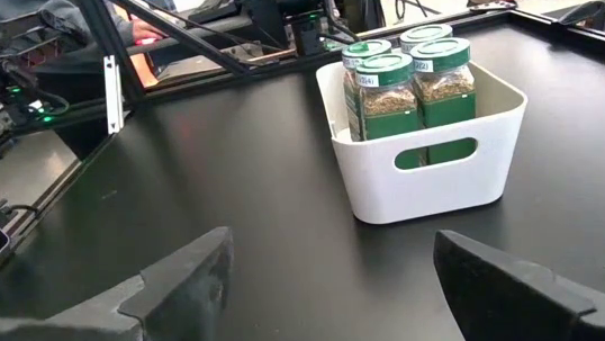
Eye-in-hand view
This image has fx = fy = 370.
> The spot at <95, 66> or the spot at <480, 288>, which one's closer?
The spot at <480, 288> is closer to the camera.
